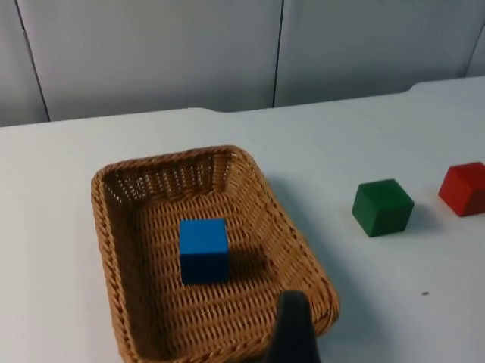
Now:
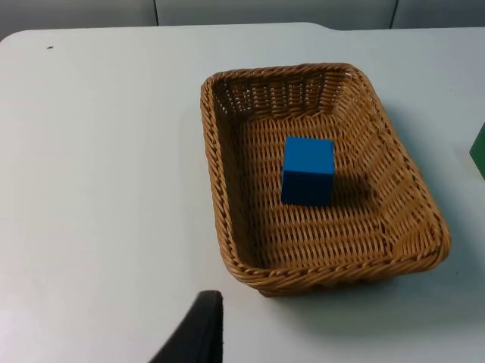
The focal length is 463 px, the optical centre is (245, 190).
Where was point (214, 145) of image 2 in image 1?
[107, 238]
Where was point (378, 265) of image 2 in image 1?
hidden
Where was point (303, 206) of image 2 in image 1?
[205, 284]
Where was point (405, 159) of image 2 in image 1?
[291, 229]
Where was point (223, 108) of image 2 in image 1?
[117, 198]
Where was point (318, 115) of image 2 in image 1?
[212, 193]
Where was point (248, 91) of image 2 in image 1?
[141, 178]
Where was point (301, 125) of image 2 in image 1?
[197, 204]
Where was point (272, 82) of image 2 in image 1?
[163, 168]
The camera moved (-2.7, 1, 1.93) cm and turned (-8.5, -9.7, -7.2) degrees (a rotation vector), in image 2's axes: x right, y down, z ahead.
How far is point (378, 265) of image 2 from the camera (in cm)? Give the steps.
Match in image 1: hidden, so can't triangulate
Depth by eye ~ 37.9 cm
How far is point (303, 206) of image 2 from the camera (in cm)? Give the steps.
Match in image 1: (205, 284)
Lens distortion: small
With the camera's turn undone = (205, 284) rotated by (8.5, 9.7, 7.2) degrees = (277, 213)
Shift in x = 277 - 303 = -26 px
Pixels from centre = 277 - 245 = 32 px
Depth = (focal length * move right - pixels from centre * move ahead) / shift = (463 * (-2.7) - 32 * 1.93) / (-26) = (-1250.1 - 61.76) / (-26) = -1311.86 / (-26) = 50.5 cm
